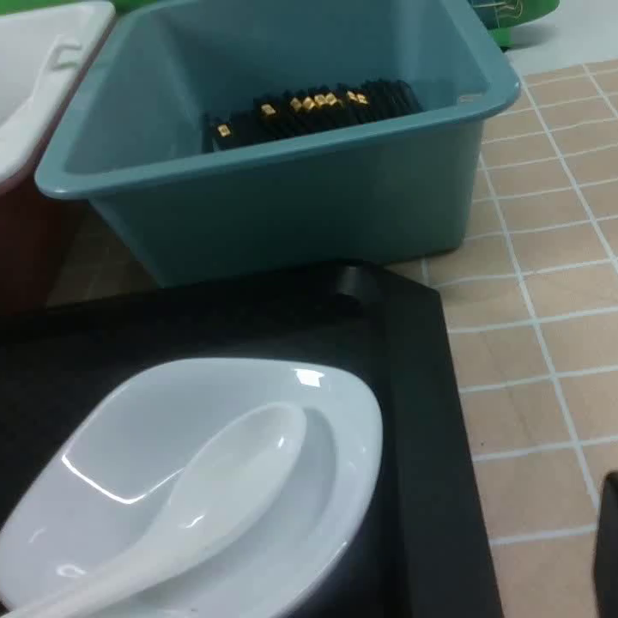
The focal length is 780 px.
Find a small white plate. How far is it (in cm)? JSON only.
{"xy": [112, 446], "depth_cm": 30.8}
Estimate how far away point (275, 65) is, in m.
0.590
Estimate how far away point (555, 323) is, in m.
0.369
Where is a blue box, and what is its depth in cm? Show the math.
Position in the image: (301, 197)
Endpoints: (52, 143), (480, 143)
Size in the image = 480 - 52 = 428 px
Real size ~ 21.1 cm
Depth = focal length * real size / size in the image = 780 * 21.1 / 428 = 38.5 cm
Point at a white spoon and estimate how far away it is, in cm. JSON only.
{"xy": [197, 506], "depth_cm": 28.0}
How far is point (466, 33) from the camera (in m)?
0.432
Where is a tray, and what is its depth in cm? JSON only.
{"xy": [421, 430], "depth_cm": 28.4}
